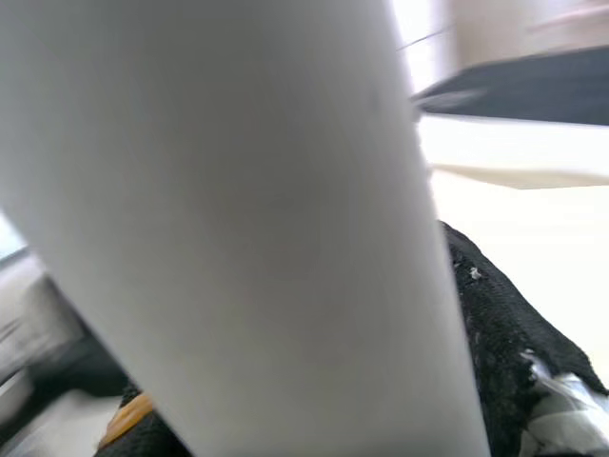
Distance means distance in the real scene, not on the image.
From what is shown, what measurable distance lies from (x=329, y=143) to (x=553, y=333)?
0.155ft

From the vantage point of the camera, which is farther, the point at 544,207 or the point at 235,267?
the point at 544,207

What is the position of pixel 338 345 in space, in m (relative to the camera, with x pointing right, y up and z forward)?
(0.005, -0.018, 0.057)

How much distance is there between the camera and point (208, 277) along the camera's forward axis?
0.052 metres

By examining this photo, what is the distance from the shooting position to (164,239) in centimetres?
5.0

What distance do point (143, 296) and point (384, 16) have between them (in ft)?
0.164

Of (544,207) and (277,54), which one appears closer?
(277,54)

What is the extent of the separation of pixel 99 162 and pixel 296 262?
0.090 ft

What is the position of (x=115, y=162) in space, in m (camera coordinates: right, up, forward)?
(-0.023, 0.008, 0.047)

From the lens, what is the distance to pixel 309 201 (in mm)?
48

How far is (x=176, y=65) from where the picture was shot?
1.72 inches

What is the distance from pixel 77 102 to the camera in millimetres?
45

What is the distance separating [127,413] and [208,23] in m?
0.064

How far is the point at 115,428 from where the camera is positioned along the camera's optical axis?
0.218 feet

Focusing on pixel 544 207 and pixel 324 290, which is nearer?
pixel 324 290

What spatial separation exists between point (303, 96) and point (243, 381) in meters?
0.043

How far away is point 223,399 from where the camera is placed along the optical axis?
0.061 m

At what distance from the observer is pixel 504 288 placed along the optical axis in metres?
0.066

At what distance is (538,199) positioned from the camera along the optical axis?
29.0cm

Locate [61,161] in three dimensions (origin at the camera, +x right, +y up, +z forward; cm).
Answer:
(-3.0, 0.8, 4.8)
